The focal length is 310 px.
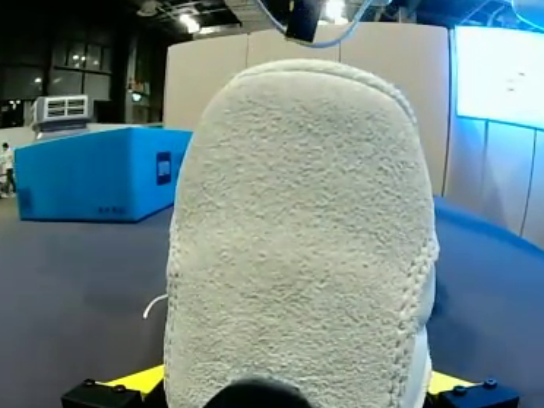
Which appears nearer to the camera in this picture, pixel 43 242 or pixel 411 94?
pixel 43 242

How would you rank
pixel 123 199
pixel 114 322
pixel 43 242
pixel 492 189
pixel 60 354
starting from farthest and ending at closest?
pixel 492 189, pixel 123 199, pixel 43 242, pixel 114 322, pixel 60 354

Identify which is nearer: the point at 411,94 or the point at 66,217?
the point at 66,217

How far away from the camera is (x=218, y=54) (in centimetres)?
248.5

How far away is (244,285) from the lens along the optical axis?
0.054m

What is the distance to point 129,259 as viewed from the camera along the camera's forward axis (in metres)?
0.289

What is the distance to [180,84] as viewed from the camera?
2.627 metres

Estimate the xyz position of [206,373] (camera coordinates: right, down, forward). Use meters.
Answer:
(-0.013, 0.032, 0.052)

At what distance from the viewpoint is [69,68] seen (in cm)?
467.9

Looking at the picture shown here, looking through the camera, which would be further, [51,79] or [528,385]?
[51,79]

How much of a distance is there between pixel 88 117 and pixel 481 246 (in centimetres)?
342.1

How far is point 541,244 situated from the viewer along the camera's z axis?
185.8 centimetres

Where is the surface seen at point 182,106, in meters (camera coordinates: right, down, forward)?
(-0.820, -0.913, 2.660)

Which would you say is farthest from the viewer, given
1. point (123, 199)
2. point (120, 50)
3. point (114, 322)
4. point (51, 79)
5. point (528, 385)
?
point (120, 50)

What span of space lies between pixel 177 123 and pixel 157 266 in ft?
8.762

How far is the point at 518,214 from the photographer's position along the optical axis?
6.177 ft

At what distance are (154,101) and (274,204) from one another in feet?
23.160

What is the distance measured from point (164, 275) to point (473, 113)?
2.032 m

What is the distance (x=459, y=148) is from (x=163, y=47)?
258.10 inches

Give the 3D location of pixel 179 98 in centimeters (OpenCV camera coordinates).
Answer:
(-85.2, -98.7, 265.4)

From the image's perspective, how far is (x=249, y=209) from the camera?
0.055 m

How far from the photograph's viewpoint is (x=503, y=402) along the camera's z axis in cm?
4.9
